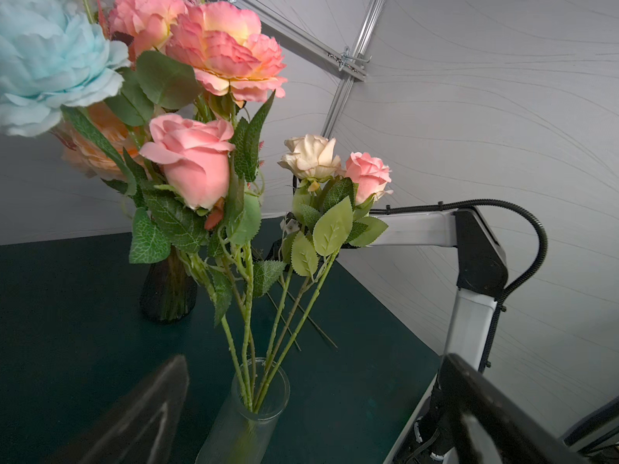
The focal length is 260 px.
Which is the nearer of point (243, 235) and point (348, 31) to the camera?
point (243, 235)

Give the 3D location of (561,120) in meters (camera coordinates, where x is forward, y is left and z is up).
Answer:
(0.564, -0.559, 0.232)

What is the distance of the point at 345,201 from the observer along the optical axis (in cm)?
28.7

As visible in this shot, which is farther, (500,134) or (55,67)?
(500,134)

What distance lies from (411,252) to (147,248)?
0.795 metres

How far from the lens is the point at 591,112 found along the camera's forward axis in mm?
532

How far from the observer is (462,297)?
401mm

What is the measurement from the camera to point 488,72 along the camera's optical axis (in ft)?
2.126

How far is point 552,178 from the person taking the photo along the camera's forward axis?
583 mm

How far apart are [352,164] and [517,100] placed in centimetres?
59.8

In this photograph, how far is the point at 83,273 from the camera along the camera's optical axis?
1.801 feet

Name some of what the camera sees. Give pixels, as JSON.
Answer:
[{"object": "clear glass vase", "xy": [244, 418]}]

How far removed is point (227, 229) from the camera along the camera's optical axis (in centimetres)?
19.3

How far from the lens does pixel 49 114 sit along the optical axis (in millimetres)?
124

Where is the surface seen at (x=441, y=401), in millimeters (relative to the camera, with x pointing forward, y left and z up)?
(454, -226, -272)

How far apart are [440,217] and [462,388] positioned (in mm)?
376

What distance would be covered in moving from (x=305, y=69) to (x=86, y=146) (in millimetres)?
749

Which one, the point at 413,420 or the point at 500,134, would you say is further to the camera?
the point at 500,134
